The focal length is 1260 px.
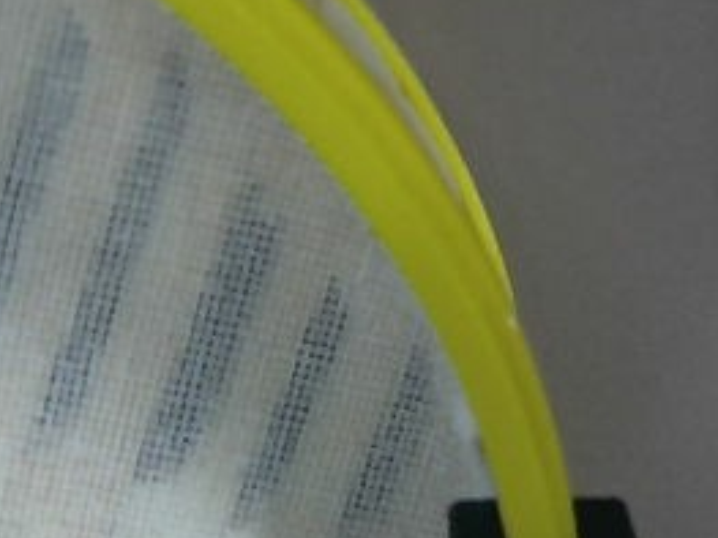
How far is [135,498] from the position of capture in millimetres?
173

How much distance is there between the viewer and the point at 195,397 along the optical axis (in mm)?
167

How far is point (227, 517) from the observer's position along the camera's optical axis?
0.568 feet

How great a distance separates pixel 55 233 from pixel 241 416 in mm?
33

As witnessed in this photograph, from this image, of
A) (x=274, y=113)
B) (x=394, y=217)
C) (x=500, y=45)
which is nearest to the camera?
(x=394, y=217)

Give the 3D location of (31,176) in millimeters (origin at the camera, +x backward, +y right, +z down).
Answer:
(-157, -40, -12)

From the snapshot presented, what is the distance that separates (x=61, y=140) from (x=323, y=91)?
0.151 ft

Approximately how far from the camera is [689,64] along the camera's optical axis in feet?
0.570

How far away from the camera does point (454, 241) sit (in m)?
0.129

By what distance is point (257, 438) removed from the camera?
0.169 metres

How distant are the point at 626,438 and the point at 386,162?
0.287 ft

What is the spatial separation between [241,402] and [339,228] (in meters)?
0.028

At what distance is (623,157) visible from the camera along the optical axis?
17.9 cm

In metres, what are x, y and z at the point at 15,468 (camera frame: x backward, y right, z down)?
(-0.171, -0.044, 0.025)

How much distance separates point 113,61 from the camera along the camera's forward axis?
151 mm

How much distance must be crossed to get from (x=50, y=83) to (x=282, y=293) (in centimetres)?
3.8

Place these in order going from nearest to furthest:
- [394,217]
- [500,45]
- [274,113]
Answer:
[394,217]
[274,113]
[500,45]

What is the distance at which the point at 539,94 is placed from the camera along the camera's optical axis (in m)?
0.175

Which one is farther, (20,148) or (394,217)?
(20,148)

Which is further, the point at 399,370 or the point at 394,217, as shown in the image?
the point at 399,370

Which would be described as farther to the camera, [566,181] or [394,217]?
[566,181]

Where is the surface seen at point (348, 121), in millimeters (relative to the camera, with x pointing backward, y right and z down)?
(-124, -1, -14)
